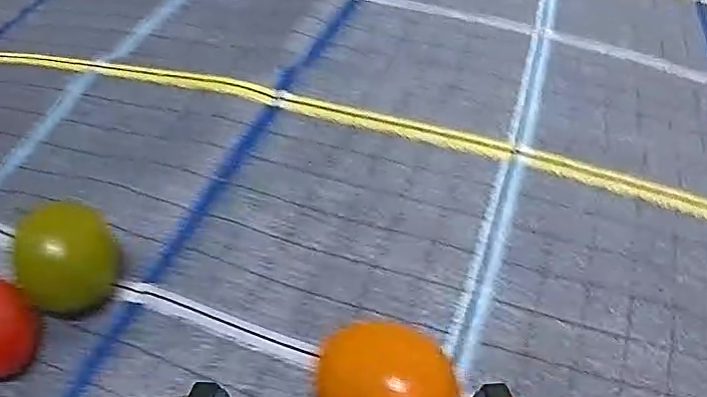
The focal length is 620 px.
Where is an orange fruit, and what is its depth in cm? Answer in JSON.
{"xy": [382, 381], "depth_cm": 14.6}
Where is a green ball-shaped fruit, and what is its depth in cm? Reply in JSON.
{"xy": [64, 250], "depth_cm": 17.5}
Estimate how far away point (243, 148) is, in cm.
24.3
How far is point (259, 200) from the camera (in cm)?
22.5
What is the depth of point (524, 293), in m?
0.197
